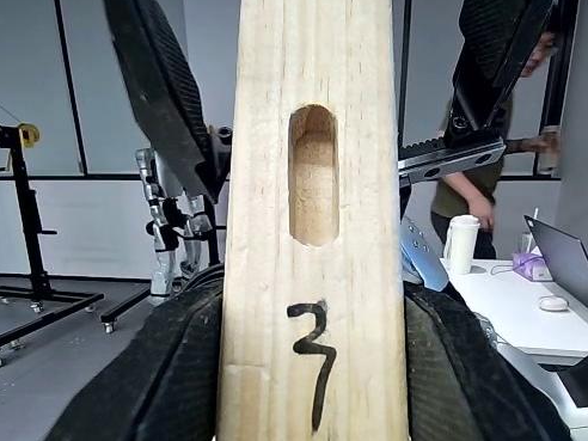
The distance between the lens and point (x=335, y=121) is four inches.
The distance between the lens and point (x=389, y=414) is three inches.
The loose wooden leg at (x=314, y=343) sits three inches from the camera.
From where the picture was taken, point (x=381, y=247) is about three inches away.
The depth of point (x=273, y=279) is three inches.
